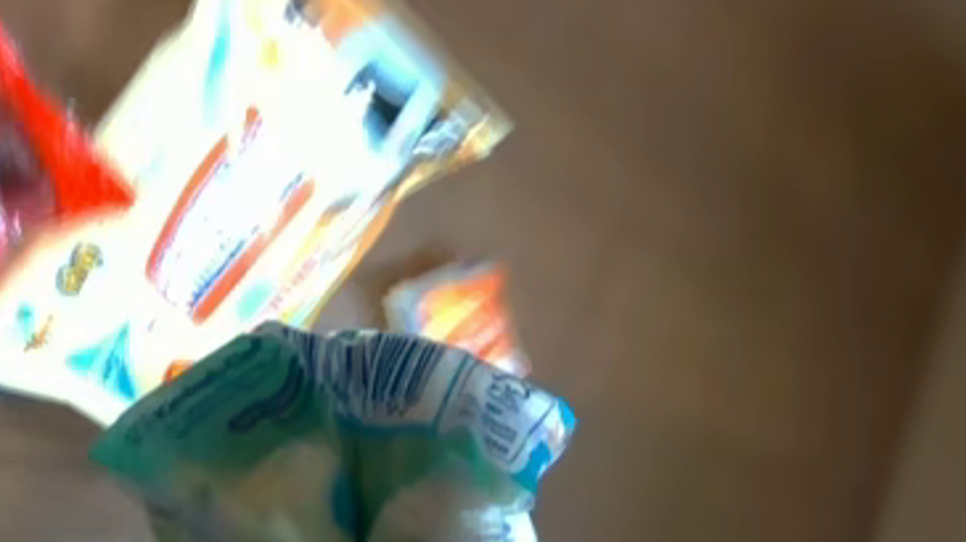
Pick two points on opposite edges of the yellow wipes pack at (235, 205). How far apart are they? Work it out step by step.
Real size ≈ 11.3 cm
Edge pixels: (105, 117), (344, 279)
Size in pixels = √((344 - 105)² + (279 - 117)²) = 289 px
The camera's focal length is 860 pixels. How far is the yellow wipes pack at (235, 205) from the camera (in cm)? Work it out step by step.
Distance from the camera = focal length × real size / size in pixels = 860 × 11.3 / 289 = 33.6 cm
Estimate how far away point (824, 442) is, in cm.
74.9
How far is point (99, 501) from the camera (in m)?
0.347
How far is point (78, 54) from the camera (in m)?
0.307
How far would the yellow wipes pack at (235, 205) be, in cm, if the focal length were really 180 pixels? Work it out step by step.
Distance from the camera = focal length × real size / size in pixels = 180 × 11.3 / 289 = 7.0 cm
